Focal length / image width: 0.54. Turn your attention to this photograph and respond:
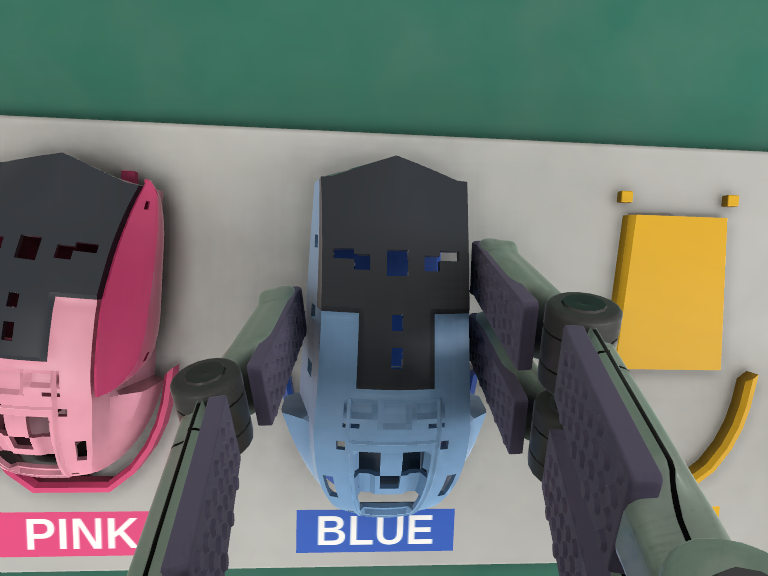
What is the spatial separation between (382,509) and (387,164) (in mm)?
115

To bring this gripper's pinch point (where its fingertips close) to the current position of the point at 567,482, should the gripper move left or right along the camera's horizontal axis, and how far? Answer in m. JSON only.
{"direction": "right", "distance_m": 0.034}

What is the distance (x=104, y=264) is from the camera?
14.2cm

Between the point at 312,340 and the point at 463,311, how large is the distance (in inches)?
1.88

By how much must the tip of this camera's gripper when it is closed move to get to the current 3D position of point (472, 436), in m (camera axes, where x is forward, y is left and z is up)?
(0.010, -0.028, -0.036)

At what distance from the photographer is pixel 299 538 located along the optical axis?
0.610 feet

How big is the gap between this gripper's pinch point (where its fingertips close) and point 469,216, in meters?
0.073

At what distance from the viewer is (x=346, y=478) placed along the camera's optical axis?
127mm

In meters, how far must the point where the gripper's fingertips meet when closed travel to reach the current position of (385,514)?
0.066

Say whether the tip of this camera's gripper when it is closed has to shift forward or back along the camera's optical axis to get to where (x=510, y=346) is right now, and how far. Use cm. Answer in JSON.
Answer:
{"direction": "back", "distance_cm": 2.6}

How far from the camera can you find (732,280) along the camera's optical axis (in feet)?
0.616

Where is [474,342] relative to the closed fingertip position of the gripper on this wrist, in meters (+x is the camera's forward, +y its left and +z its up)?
(0.013, -0.029, -0.005)

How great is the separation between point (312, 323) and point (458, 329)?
0.046 meters

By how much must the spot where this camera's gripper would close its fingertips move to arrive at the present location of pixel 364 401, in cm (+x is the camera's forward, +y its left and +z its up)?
(-1.0, 0.7, -1.9)

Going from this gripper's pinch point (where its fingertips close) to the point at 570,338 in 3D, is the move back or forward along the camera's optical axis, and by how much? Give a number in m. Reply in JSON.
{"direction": "back", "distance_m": 0.051}

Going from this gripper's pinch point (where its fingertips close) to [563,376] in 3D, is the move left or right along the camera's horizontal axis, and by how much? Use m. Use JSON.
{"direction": "right", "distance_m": 0.033}

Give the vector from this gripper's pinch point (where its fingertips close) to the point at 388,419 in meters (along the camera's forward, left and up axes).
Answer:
(-0.009, 0.000, -0.025)

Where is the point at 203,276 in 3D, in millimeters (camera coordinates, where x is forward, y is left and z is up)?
(174, 74, 5)

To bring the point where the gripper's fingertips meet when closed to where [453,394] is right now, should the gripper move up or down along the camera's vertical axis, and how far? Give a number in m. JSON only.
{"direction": "down", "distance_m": 0.018}

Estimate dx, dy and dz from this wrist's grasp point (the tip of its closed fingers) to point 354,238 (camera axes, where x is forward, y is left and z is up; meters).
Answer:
(-0.007, 0.010, 0.027)
